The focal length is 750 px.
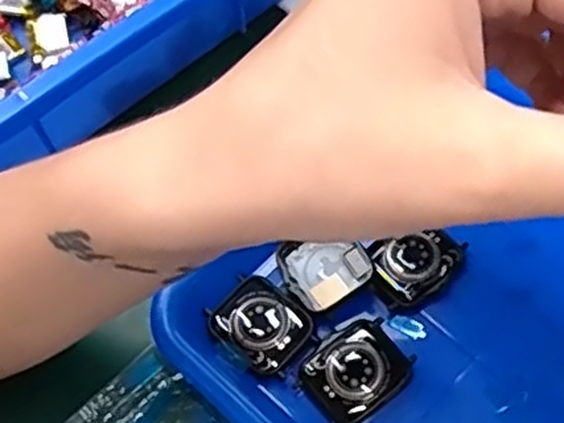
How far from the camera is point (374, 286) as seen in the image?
331 mm

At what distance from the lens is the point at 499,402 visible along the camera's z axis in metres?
0.317

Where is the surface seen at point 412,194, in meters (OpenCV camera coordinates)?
(0.025, -0.003, 0.142)

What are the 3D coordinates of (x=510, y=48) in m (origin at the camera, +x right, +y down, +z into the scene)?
(0.060, -0.042, 0.198)

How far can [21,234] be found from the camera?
212 millimetres

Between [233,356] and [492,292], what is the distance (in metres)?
0.119

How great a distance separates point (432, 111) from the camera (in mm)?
140

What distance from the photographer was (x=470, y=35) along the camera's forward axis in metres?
0.145

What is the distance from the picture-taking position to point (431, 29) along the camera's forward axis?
0.467ft

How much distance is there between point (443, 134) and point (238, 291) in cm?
21.4

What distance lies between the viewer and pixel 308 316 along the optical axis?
1.084ft

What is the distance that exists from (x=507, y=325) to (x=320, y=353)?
3.35 inches

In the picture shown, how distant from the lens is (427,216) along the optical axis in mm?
147

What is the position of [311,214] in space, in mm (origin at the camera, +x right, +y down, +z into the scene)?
(6, 1, 151)

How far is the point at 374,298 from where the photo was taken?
1.088 feet
